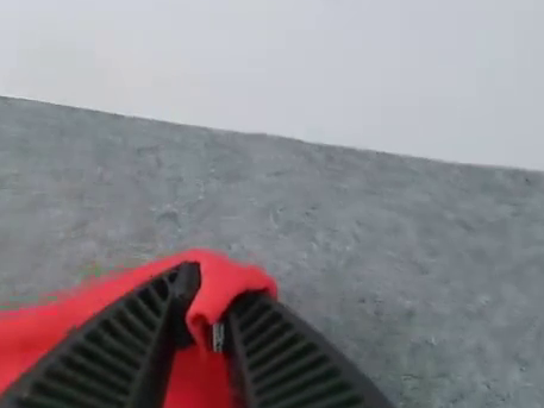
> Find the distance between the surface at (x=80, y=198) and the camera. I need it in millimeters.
357 millimeters
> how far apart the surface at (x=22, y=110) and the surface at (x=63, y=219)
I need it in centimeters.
11 centimeters
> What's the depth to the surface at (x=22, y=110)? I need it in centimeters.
39 centimeters
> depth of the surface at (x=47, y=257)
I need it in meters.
0.33 meters
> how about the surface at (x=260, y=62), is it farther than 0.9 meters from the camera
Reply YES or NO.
NO
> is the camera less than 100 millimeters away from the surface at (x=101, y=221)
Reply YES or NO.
NO
